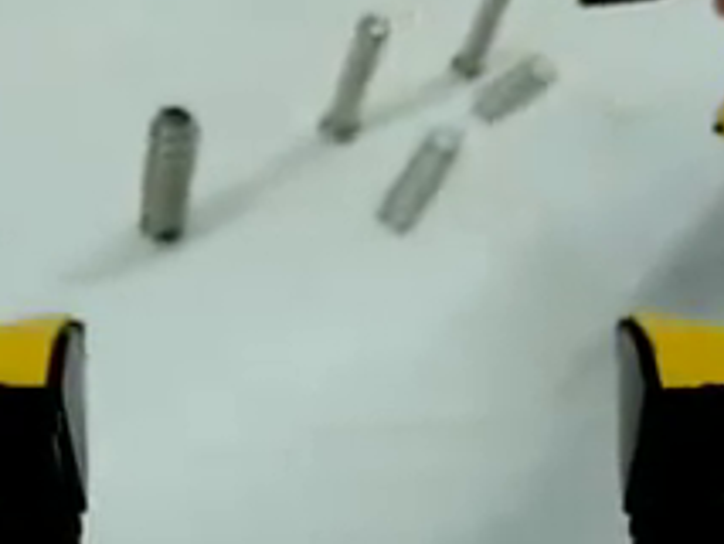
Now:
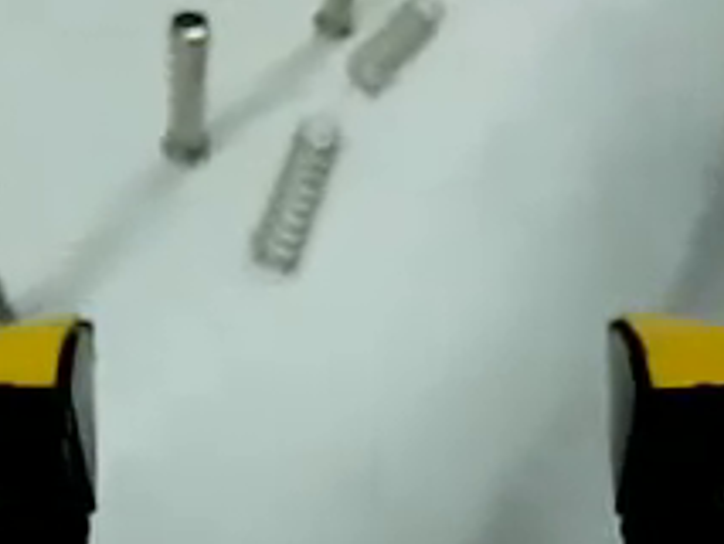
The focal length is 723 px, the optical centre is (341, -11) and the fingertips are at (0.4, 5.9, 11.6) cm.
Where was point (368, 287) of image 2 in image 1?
[461, 260]
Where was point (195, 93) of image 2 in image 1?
[360, 82]
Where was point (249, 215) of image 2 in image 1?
[379, 188]
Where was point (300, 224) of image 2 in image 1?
[418, 201]
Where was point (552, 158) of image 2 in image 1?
[620, 198]
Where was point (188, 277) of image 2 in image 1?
[321, 225]
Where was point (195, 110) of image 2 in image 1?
[356, 97]
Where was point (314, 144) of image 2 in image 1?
[439, 148]
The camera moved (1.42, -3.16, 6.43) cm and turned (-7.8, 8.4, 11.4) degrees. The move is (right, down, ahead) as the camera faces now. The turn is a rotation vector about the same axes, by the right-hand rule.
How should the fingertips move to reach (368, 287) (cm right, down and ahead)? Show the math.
Same point in image 1: (461, 260)
Lens distortion: large, but it mostly cancels out here
Without the rotation = (461, 260) rotated by (7.8, -8.4, -11.4) degrees = (391, 132)
Disparity in y = 132 - 287 = -155 px
Pixels from centre = 132 - (-11) = 143 px
Depth = (focal length * move down - pixels from centre * move ahead) / disparity = (723 * (-3.16) - 143 * 6.43) / (-155) = (-2284.68 - 919.49) / (-155) = -3204.17 / (-155) = 20.7 cm
Right of the camera: about 0.8 cm
Down from the camera: about 9.0 cm
Offset = (right, down, depth) - fingertips = (0.8, 9.0, 20.7) - (0.4, 5.9, 11.6) = (0.4, 3.1, 9.1) cm
If I closed now, would that point be between the fingertips? no
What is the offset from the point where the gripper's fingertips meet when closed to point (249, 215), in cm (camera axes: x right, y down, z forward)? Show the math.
Same point in image 1: (379, 188)
Lens distortion: small
Without the rotation = (379, 188) rotated by (7.8, -8.4, -11.4) degrees = (302, 85)
Disparity in y = 85 - 215 = -130 px
Pixels from centre = 85 - (-11) = 96 px
Depth = (focal length * move down - pixels from centre * move ahead) / disparity = (723 * (-3.16) - 96 * 6.43) / (-130) = (-2284.68 - 617.28) / (-130) = -2901.96 / (-130) = 22.3 cm
Right of the camera: about -2.9 cm
Down from the camera: about 7.3 cm
Offset = (right, down, depth) - fingertips = (-2.9, 7.3, 22.3) - (0.4, 5.9, 11.6) = (-3.3, 1.4, 10.7) cm
If I closed now, would that point be between the fingertips? no
